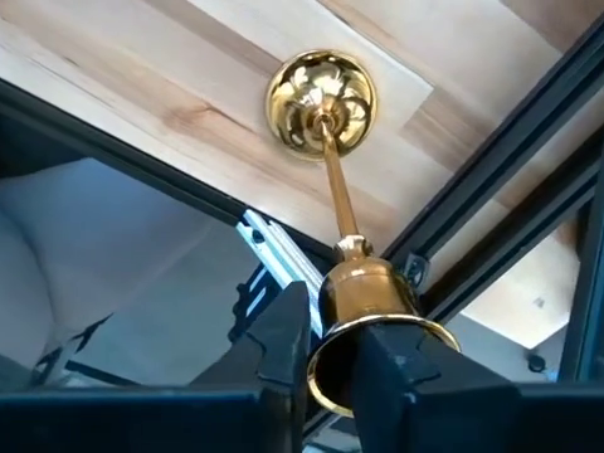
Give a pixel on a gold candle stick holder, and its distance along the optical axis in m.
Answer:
[322,139], 0.237 m

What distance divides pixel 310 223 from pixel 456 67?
13.5 centimetres

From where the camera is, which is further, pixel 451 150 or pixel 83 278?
pixel 83 278

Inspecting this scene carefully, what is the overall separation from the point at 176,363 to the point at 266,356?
5.539 ft

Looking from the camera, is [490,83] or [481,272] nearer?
[490,83]

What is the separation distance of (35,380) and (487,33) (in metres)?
0.683

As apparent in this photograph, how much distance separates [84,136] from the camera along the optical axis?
0.255 m

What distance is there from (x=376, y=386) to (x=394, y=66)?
20.7 centimetres

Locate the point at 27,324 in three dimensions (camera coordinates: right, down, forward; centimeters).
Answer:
(-36.3, 12.9, 52.2)

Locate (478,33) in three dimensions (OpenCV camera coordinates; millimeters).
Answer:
(98, -107, 228)

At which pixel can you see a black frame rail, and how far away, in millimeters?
(501,248), 276 millimeters

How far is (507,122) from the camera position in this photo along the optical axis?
250 mm

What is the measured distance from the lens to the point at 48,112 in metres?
0.246

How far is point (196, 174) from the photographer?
0.892 ft

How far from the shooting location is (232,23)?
0.222m

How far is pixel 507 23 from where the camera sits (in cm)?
22.6

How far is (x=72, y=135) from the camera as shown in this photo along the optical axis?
254mm

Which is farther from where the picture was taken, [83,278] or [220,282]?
[220,282]

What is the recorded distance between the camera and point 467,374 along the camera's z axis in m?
0.061
